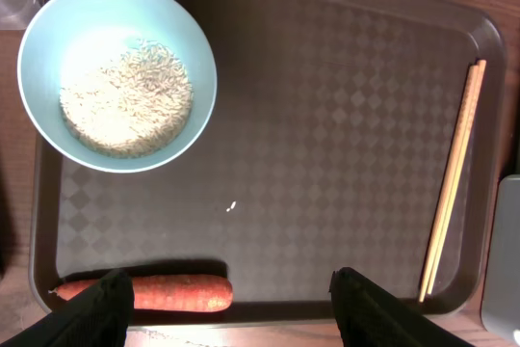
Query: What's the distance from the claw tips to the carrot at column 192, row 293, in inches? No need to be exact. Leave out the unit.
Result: 6
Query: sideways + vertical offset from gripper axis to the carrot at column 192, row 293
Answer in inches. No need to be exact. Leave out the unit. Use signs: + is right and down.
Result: [-1, 4]
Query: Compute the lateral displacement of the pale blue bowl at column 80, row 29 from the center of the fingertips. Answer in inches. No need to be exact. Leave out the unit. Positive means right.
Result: -4
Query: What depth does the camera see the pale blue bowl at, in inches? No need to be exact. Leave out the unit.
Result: 8
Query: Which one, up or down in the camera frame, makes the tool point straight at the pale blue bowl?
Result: up
